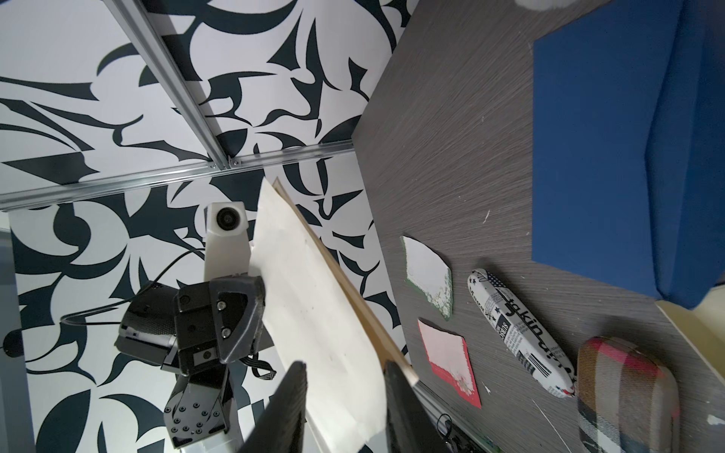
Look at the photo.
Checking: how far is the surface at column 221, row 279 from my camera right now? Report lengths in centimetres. 21.1 cm.
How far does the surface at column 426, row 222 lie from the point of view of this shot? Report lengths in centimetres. 51.2 cm.
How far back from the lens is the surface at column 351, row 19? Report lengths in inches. 16.9 in.
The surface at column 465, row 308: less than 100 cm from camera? Yes.
